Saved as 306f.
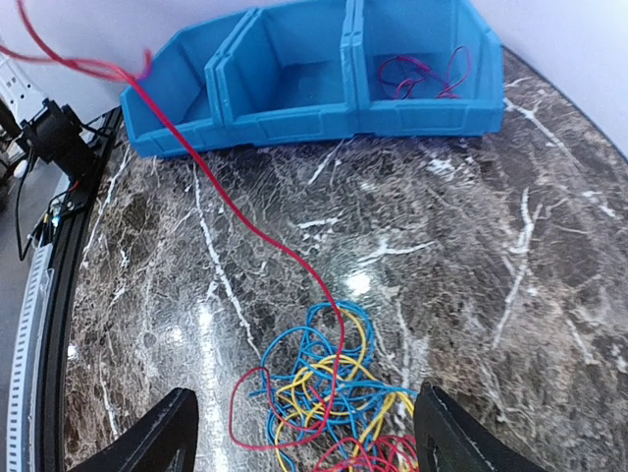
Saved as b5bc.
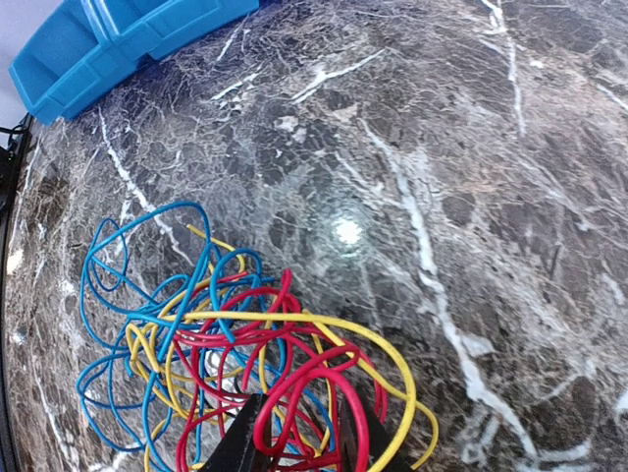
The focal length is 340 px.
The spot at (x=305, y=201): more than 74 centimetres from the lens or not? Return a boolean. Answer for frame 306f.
false
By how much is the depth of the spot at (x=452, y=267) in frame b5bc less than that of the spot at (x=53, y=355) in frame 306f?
18.0 centimetres
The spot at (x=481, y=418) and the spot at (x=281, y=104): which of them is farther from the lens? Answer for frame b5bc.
the spot at (x=281, y=104)
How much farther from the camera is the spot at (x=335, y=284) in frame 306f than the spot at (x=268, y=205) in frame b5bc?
11.1 centimetres
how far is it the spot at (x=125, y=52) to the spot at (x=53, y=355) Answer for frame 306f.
56.4 centimetres
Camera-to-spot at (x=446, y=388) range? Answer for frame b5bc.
11.1 centimetres
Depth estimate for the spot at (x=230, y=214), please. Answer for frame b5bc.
18.1 centimetres
